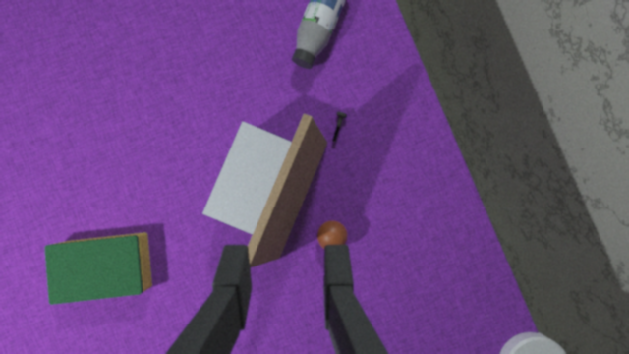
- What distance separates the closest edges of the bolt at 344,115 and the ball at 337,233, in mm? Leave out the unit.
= 106
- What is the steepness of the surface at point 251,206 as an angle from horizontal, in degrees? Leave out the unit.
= 0
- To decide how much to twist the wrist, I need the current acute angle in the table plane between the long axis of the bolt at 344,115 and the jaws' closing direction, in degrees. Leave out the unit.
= 74
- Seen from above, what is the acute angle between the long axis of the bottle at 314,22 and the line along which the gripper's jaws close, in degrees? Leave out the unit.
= 68
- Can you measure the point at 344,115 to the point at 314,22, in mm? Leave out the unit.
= 124
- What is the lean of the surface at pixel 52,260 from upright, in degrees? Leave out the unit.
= 90
